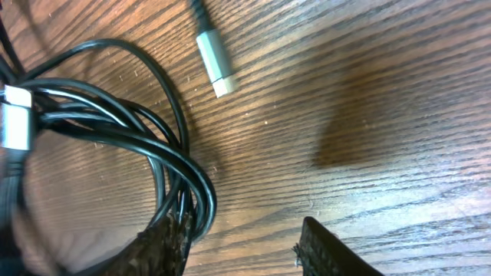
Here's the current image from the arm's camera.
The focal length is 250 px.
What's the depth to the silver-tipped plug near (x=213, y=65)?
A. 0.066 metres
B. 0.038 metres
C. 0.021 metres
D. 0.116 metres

D.

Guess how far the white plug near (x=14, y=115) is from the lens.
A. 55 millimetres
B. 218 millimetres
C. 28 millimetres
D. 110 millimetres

D.

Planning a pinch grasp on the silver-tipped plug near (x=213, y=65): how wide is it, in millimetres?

12 millimetres.

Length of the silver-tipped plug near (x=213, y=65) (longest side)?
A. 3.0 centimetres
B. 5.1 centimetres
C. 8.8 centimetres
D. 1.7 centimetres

A.

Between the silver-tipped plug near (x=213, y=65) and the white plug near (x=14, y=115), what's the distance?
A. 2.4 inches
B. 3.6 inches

B.

